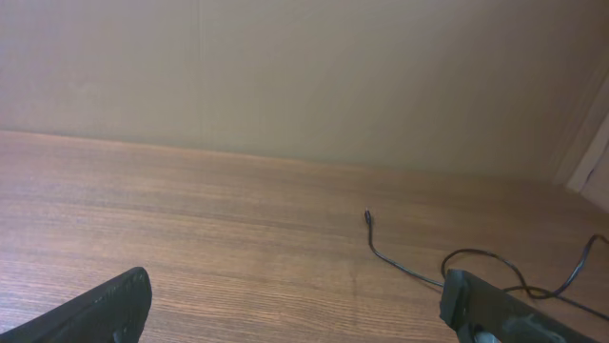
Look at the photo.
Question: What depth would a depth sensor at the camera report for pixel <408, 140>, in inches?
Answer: 24.5

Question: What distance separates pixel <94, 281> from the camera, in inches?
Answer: 12.4

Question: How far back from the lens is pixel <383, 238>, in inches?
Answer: 16.6

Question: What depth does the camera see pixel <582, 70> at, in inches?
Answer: 21.6

